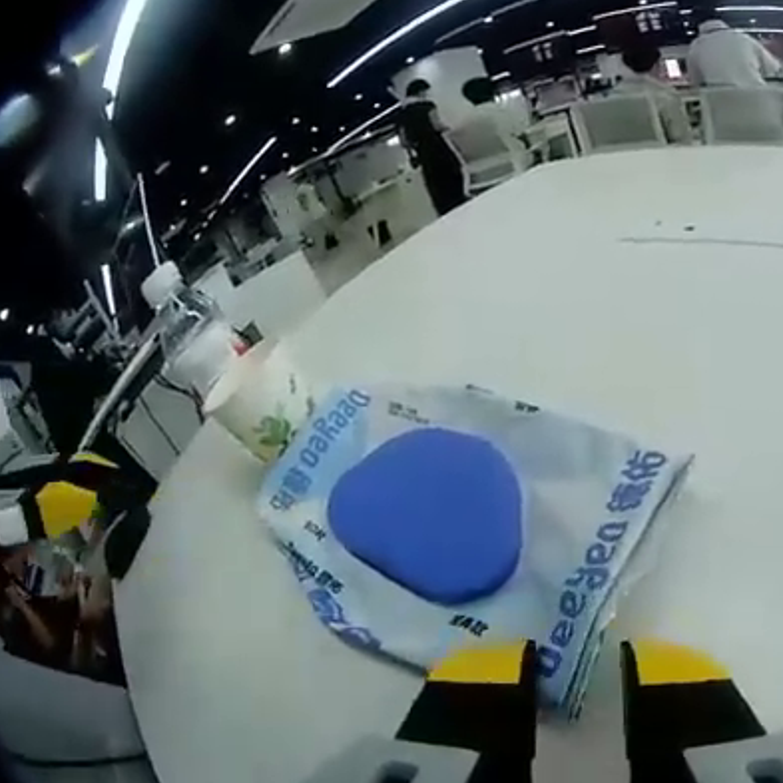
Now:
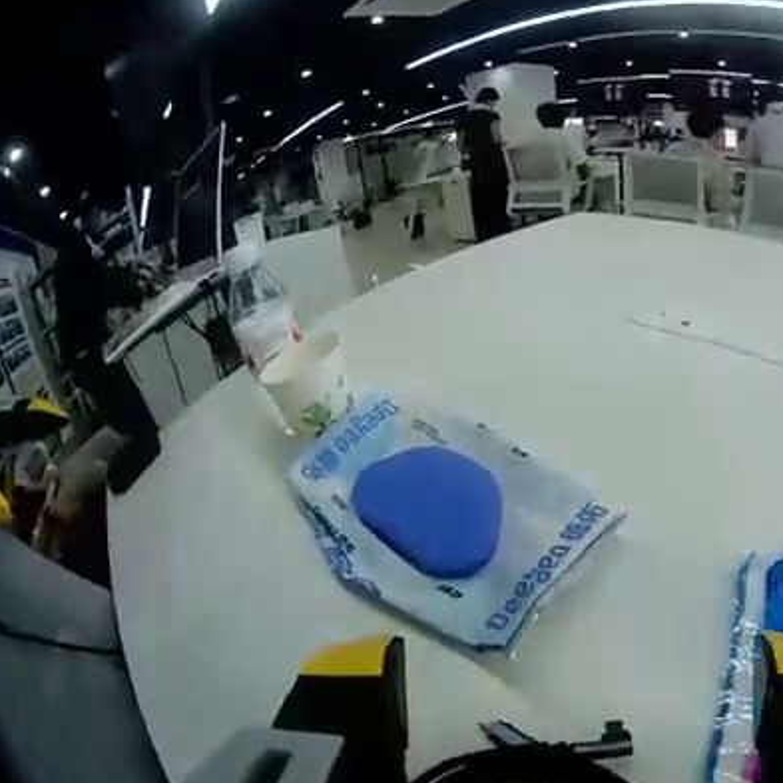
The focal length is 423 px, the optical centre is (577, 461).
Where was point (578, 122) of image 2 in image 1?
[516, 93]
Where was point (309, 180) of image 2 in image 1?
[265, 219]
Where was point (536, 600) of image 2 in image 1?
[597, 615]
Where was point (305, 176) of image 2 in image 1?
[260, 217]
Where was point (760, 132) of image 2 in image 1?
[700, 54]
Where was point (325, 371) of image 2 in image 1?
[269, 376]
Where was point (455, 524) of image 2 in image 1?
[459, 526]
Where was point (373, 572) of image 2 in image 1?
[368, 616]
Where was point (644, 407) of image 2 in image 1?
[671, 322]
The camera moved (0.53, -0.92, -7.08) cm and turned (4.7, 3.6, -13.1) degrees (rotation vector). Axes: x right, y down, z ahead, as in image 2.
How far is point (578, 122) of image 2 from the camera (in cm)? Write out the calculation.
Same point in image 1: (516, 93)
Lens distortion: too large to triangulate
Depth: about 275.0 cm
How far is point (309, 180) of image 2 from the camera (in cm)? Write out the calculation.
Same point in image 1: (265, 219)
Lens distortion: too large to triangulate
Depth: about 366.4 cm
